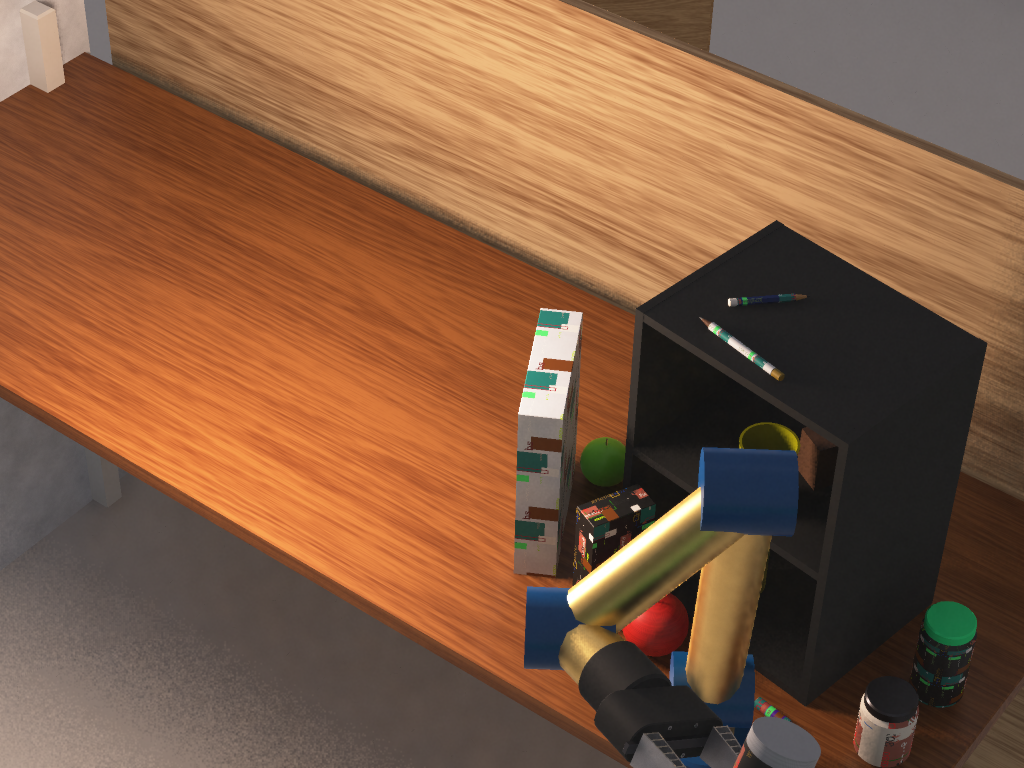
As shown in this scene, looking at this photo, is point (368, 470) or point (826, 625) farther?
point (368, 470)

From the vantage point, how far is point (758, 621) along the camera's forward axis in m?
2.712

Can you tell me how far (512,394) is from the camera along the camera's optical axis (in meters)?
3.039

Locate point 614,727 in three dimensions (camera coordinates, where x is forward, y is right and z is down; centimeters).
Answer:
(209.6, 9.8, 32.8)

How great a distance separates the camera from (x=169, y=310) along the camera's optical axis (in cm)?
316.2

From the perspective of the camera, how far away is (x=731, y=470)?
2.124 m

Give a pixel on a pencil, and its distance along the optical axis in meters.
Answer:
(765, 299), 2.515 meters

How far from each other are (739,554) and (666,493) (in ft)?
1.858

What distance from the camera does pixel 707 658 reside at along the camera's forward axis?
2.384 meters

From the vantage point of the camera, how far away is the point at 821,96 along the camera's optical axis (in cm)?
530.9

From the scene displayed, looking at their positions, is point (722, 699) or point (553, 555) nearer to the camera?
point (722, 699)

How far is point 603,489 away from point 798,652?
0.372m

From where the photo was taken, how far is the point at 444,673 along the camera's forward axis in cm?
390.5

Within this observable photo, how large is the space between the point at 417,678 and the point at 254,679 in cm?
28.8

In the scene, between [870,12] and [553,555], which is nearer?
[553,555]

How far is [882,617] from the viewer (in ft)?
8.729

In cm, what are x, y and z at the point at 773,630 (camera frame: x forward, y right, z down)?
(270.2, 32.2, 30.3)

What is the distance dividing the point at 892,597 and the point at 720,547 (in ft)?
1.845

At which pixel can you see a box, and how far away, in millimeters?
(547, 442), 2625 millimeters
